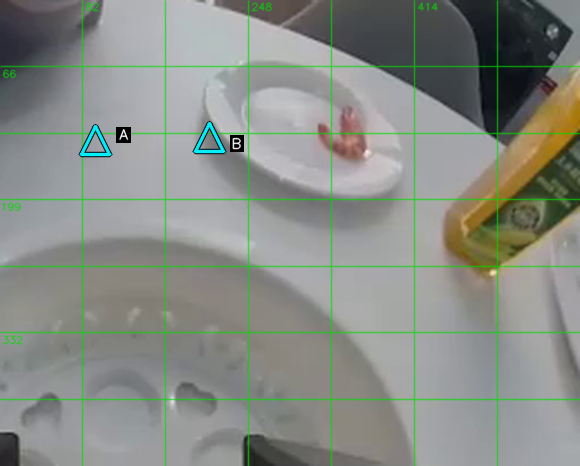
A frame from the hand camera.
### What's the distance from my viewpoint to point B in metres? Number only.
0.388

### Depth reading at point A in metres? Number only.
0.323

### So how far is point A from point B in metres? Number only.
0.130

